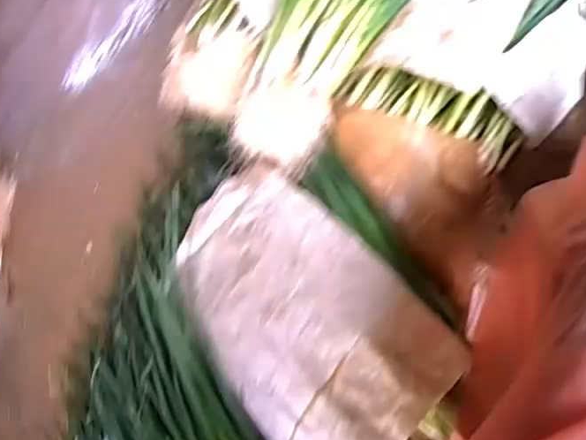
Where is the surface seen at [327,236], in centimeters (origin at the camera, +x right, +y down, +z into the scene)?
(5.2, 2.4, 81.5)

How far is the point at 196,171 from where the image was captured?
1.163 m

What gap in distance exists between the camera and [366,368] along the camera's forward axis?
674 mm

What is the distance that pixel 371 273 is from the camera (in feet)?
2.474

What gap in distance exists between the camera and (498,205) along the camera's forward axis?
849mm

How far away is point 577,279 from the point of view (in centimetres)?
42.3

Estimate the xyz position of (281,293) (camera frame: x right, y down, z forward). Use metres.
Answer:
(-0.019, 0.105, 0.793)

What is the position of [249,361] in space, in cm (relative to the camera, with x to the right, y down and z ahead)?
(-7.3, 20.1, 78.1)

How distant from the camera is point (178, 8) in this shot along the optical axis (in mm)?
1535

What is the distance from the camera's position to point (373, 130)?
0.857 metres

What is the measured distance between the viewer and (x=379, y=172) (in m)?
0.860

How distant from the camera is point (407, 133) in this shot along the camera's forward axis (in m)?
0.848

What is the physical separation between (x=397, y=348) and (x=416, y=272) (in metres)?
0.198
